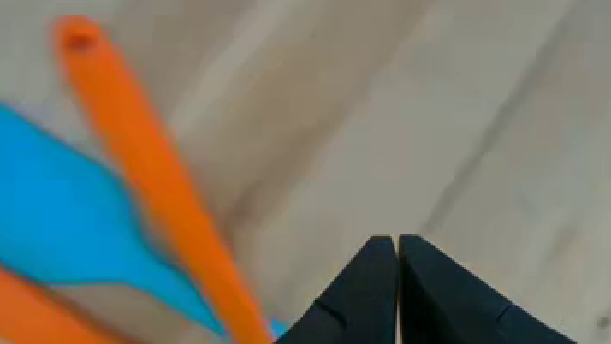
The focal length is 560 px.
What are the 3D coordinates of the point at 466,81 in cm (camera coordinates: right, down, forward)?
(5.7, -3.2, 19.0)

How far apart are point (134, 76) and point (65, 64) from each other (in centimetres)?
2.0

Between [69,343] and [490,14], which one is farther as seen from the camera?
[490,14]

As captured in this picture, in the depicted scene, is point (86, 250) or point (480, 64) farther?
point (480, 64)

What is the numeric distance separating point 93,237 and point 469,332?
0.133 meters

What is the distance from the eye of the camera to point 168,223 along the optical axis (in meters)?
0.174

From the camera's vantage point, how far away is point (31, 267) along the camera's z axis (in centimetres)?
16.8

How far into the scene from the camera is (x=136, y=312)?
6.81 inches

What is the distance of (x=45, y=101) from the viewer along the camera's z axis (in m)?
0.173

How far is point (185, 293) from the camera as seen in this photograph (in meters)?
0.172

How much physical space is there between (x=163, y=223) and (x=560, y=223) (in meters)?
0.136

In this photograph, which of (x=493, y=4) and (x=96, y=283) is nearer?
(x=96, y=283)

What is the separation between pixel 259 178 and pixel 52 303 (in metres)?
0.070

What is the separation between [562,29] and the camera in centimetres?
19.5

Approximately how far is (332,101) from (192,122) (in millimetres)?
46

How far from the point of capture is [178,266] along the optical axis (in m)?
0.173

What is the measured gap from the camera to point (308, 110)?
0.183 metres

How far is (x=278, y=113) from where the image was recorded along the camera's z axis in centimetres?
18.1

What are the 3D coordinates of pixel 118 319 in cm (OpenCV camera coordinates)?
(-5.6, 4.4, 17.2)

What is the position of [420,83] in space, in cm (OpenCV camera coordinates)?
(4.0, -3.1, 18.8)

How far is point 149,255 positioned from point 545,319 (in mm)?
135
